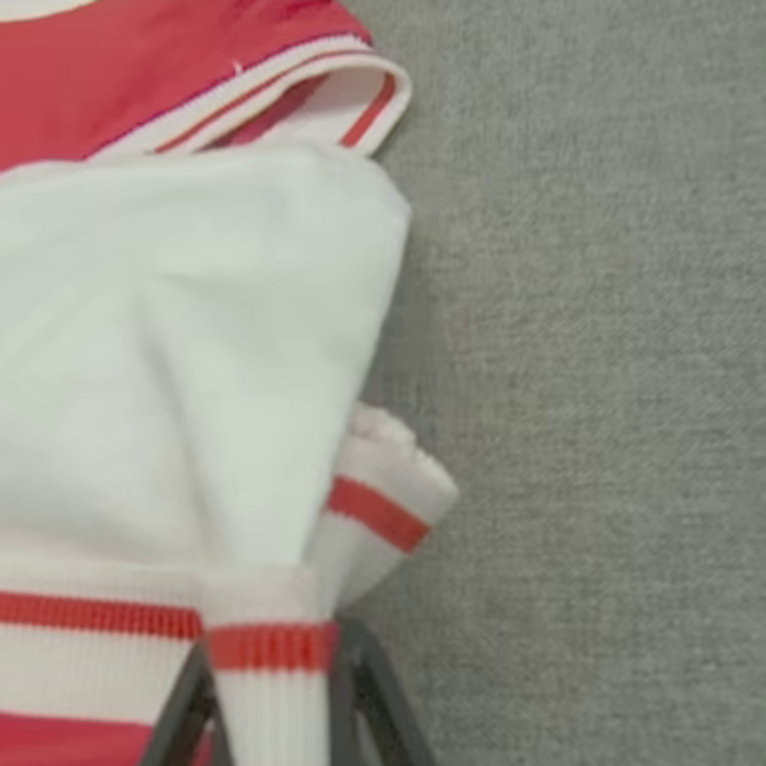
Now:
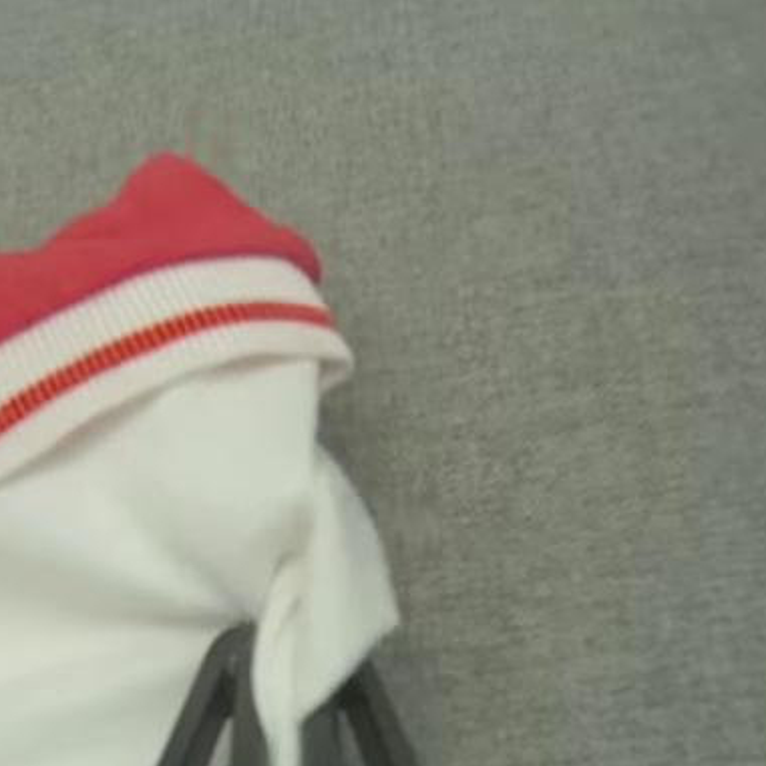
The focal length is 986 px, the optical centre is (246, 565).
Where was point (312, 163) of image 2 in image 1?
out of view
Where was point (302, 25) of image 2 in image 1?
out of view
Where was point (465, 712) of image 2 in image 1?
out of view
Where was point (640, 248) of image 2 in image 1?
out of view
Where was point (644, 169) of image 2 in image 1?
out of view
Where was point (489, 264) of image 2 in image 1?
out of view
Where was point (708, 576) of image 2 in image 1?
out of view
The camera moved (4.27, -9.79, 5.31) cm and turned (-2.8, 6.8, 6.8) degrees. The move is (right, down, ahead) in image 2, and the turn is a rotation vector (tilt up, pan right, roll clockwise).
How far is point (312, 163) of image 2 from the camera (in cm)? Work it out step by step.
In image 1: out of view, so can't triangulate
Estimated depth ≈ 16.2 cm
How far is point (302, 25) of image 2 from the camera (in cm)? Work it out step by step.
In image 1: out of view, so can't triangulate
Estimated depth ≈ 18.4 cm
